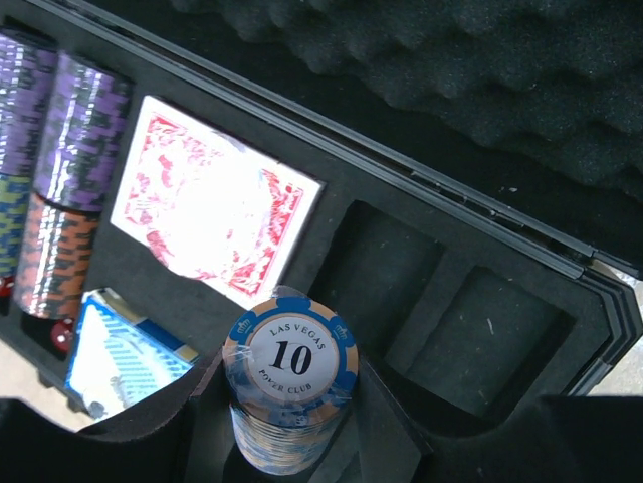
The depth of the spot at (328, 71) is 165mm.
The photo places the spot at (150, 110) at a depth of 189mm.
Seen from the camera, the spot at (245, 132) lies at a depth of 182mm.
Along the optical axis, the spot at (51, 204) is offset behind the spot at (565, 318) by 38mm.
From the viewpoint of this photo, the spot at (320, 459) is 207mm away.
